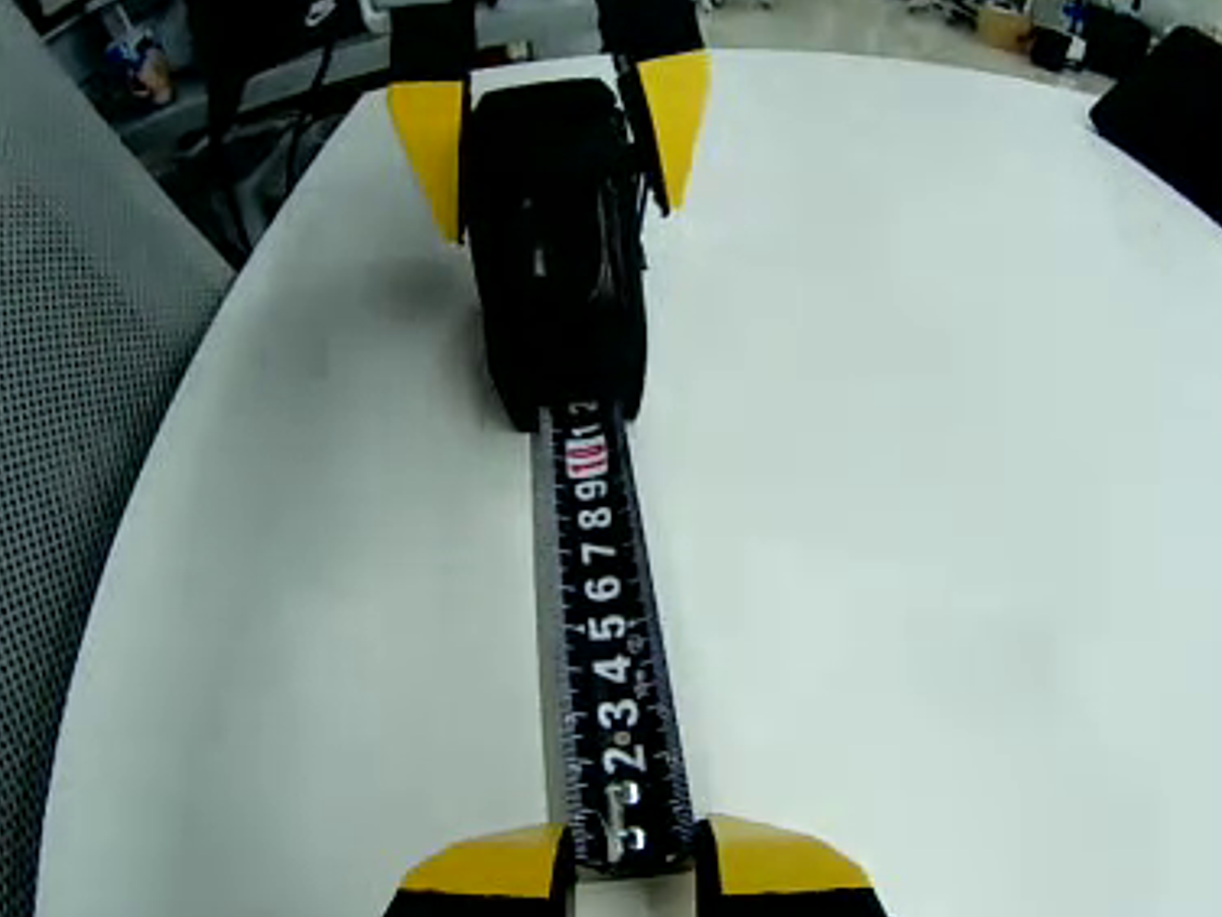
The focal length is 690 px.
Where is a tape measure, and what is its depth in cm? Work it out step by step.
Location: (612, 704)
Edges: (550, 650), (662, 630)
Apparent size = √((662 - 550)² + (650 - 630)²) = 114 px
Actual size ≈ 2.4 cm
Distance = focal length × actual size / apparent size = 690 × 2.4 / 114 = 14.5 cm
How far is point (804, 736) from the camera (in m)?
0.139
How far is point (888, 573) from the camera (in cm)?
16.2
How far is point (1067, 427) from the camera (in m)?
0.191
